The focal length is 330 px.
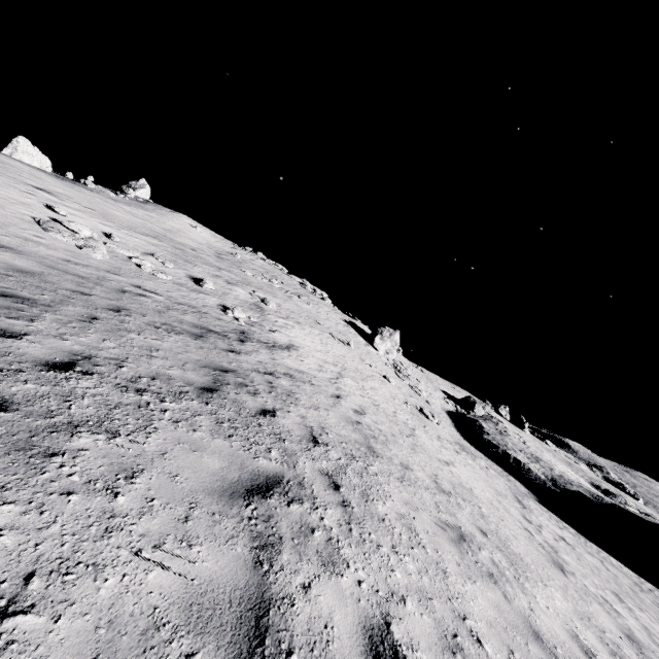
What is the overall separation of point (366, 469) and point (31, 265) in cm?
963

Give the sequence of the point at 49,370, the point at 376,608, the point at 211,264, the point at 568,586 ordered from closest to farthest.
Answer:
the point at 376,608
the point at 49,370
the point at 568,586
the point at 211,264

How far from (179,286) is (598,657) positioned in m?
16.4

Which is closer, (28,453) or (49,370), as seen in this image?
(28,453)

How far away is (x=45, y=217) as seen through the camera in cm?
1322

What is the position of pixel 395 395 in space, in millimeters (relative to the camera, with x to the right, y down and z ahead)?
(4501, 4501, 22328)

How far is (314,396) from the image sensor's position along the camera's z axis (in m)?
9.78

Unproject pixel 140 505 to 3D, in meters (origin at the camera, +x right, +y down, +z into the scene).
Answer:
(-1.66, 1.54, 2.89)

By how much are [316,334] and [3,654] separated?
2216 centimetres

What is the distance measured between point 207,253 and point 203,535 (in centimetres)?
2951

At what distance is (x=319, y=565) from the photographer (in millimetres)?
3283

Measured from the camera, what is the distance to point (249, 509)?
355 cm

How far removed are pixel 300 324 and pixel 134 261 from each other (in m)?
11.1

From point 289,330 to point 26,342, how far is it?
607 inches

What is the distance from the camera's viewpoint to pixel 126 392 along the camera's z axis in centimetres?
454

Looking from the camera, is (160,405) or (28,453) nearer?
(28,453)

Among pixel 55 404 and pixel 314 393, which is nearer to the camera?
pixel 55 404

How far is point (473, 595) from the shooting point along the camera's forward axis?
429 cm

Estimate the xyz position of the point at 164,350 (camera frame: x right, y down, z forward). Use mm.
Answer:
(-3505, 448, 6988)

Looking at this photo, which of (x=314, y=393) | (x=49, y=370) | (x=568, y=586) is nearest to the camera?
(x=49, y=370)

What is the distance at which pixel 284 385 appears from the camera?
9.16 meters

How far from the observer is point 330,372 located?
1602 centimetres

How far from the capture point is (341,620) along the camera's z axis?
281 centimetres
